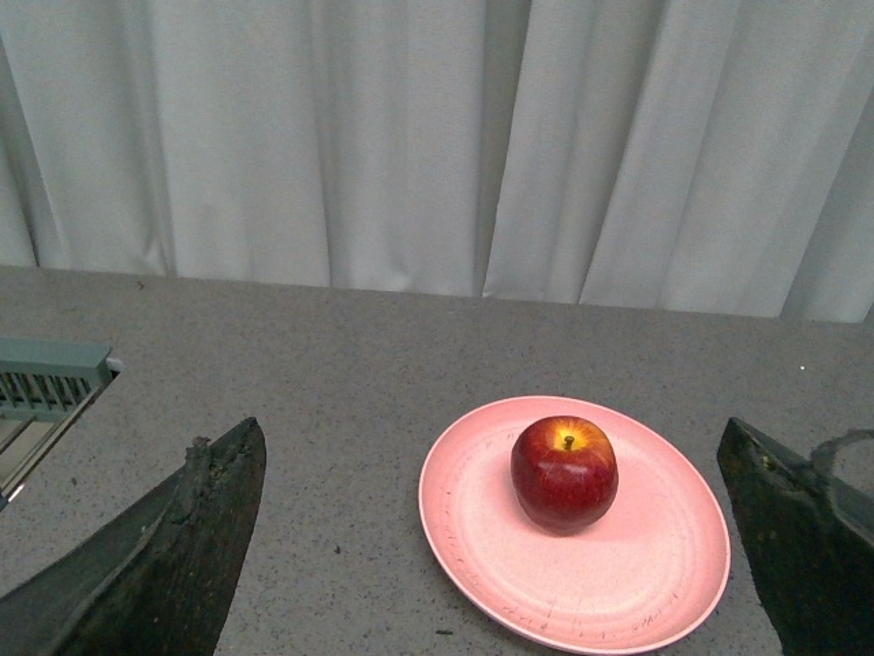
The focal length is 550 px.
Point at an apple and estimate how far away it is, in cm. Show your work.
Position in the image: (566, 473)
Edge pixels: (547, 417), (583, 527)
Size in pixels = sqrt((583 - 547)**2 + (527 - 417)**2) = 116 px
Physical size ~ 8.2 cm
Depth = focal length * physical size / size in pixels = 550 * 8.2 / 116 = 38.9 cm
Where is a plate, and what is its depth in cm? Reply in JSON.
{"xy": [643, 574], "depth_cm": 38.1}
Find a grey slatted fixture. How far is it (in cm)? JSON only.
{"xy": [47, 381], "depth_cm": 57.6}
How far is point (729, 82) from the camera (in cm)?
56.9
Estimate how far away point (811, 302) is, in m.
0.718
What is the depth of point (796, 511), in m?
0.079
